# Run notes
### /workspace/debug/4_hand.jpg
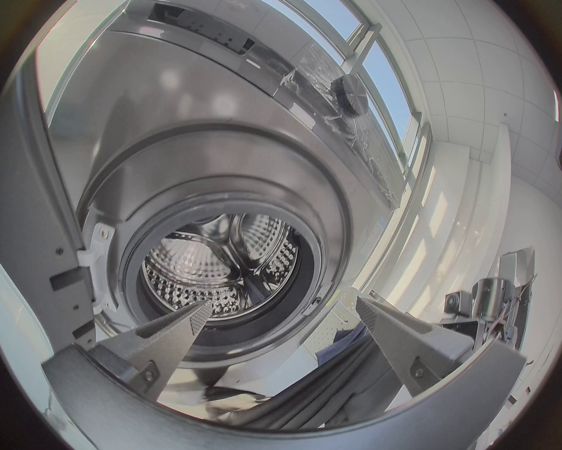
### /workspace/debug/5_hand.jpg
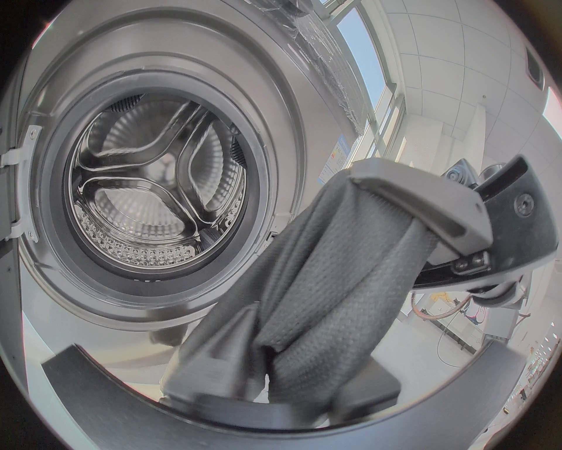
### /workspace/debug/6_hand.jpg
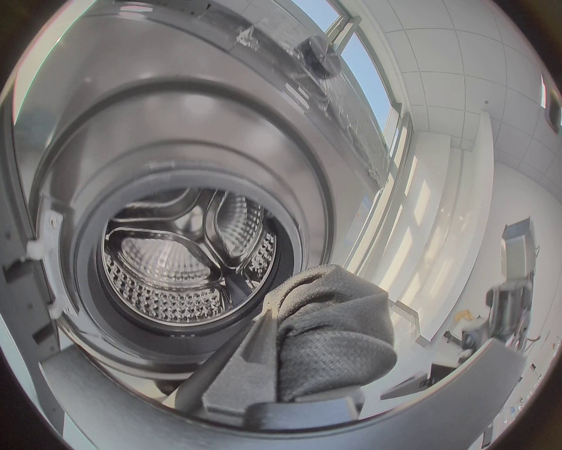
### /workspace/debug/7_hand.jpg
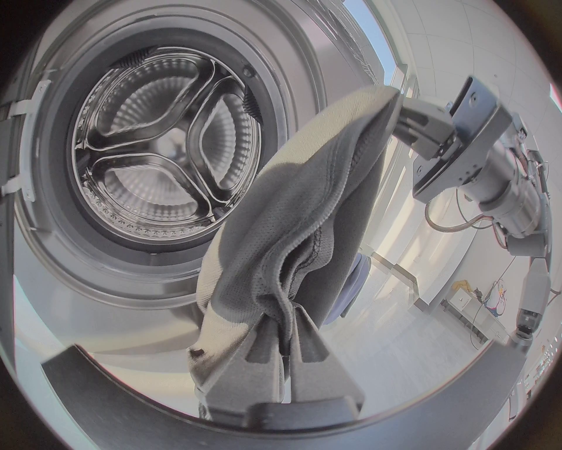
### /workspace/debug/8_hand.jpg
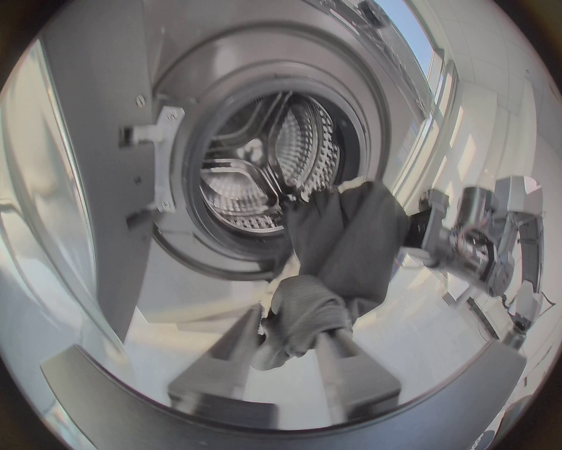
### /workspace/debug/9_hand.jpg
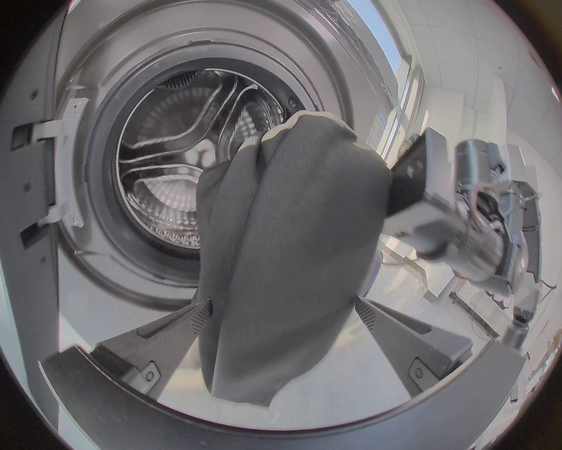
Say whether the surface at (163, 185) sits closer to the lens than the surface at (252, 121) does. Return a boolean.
true
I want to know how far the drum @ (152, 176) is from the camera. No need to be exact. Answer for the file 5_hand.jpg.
320 millimetres
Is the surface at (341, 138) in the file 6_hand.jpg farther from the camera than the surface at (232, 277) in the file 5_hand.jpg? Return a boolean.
false
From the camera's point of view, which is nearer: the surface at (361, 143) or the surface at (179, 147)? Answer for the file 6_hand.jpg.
the surface at (179, 147)
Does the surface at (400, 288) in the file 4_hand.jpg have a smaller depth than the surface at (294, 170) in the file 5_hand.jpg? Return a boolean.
false
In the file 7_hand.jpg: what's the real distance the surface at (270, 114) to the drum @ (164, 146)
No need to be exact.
323 millimetres
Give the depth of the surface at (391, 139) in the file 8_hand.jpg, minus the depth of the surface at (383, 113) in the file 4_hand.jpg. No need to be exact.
-955 millimetres
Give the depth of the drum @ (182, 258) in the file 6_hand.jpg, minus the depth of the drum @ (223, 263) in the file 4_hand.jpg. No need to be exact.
-99 millimetres
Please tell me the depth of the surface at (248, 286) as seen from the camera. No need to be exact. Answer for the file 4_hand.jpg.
511 millimetres
